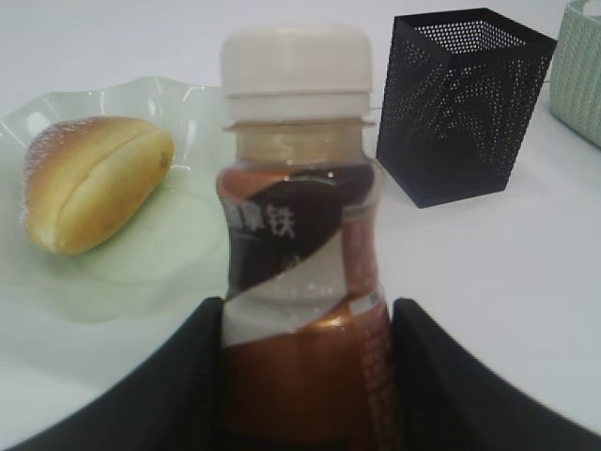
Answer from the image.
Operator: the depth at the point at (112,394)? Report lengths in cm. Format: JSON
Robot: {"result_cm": 7.7}
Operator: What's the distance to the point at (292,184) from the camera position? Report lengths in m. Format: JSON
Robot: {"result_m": 0.088}
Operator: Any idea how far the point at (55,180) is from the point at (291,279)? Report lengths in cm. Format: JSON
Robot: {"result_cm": 19.9}
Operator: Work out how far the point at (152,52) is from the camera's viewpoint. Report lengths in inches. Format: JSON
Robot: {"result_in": 20.9}
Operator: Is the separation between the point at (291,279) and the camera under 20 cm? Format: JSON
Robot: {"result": true}
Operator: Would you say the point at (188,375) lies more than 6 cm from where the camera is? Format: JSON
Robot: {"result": true}
